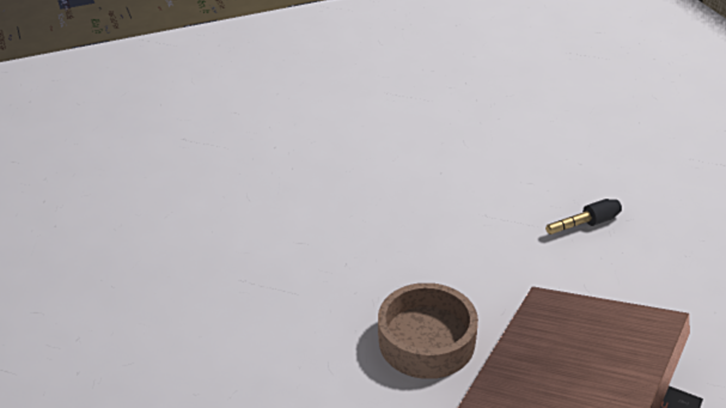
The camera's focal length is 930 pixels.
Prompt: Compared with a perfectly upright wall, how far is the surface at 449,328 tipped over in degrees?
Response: ~90 deg

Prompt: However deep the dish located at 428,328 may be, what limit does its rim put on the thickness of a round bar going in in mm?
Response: ~43 mm

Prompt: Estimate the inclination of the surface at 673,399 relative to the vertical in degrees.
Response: ~90 deg

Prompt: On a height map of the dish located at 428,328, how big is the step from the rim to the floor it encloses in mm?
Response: ~14 mm

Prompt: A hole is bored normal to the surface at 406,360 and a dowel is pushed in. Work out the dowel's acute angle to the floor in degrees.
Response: ~1 deg

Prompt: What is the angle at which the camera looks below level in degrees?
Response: ~39 deg

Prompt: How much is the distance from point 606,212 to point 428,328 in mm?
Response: ~142 mm

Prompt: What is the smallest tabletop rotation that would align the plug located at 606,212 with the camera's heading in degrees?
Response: ~66 deg

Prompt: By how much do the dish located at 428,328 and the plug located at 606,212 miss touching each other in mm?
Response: ~85 mm

